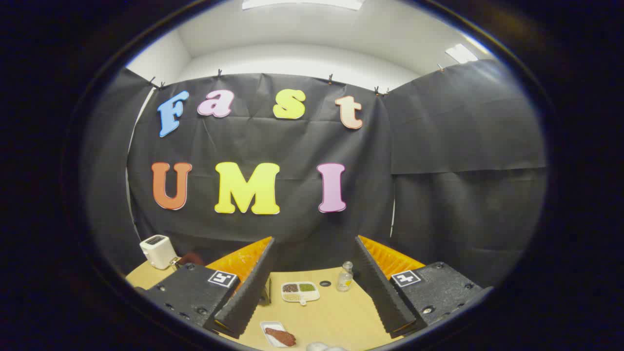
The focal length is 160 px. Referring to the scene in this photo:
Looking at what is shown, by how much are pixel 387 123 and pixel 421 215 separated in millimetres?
747

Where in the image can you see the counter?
[336, 312]

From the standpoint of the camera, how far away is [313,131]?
34.84 inches

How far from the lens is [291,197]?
820 mm

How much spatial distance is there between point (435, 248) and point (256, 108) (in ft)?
4.54

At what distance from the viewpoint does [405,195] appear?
85.5 cm

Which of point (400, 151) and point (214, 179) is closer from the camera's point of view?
point (214, 179)

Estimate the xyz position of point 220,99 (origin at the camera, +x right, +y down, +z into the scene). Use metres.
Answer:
(-0.610, -0.574, 0.732)

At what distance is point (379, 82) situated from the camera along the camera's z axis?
103.3 centimetres

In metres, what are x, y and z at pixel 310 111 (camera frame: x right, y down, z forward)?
(-0.035, -0.471, 0.892)

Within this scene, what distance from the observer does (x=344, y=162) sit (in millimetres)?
889

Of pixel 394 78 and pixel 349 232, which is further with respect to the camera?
pixel 394 78

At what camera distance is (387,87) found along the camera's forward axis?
1045mm

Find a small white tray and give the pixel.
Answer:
[271,325]

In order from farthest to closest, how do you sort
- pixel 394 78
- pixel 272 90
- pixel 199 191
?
1. pixel 394 78
2. pixel 272 90
3. pixel 199 191

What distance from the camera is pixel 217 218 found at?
69.2cm

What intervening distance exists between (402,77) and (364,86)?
0.51m

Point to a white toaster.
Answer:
(157, 251)

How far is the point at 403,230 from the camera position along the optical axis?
32.41 inches

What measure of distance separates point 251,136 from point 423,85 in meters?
1.14

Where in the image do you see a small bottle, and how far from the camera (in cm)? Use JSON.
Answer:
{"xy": [345, 277], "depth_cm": 50.7}
